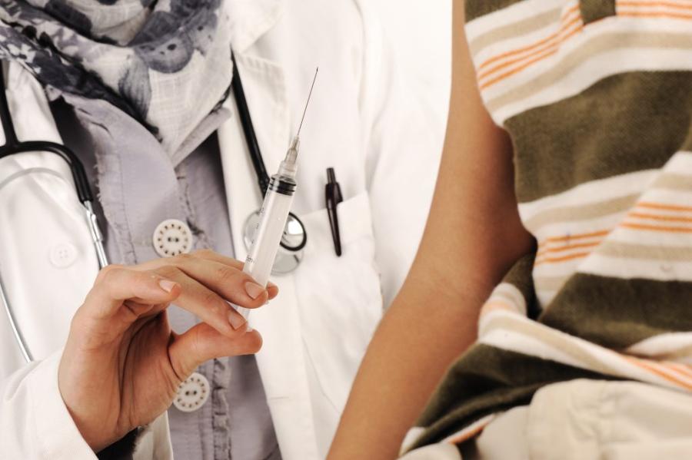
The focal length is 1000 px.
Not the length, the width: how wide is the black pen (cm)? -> 1.2
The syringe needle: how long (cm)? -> 3.9
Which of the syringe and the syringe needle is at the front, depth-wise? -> syringe
